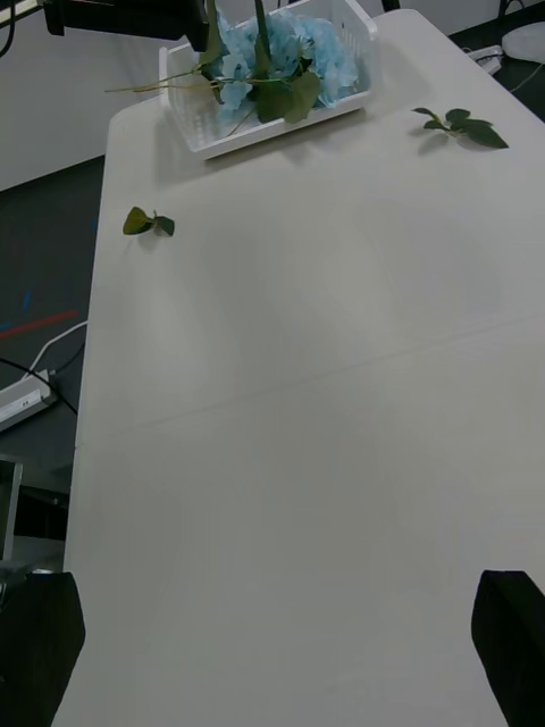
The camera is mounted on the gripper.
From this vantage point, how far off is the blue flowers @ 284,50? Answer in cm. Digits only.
75.1
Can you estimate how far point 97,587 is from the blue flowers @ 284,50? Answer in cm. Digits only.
84.1
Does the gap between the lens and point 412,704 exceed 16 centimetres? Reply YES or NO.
YES
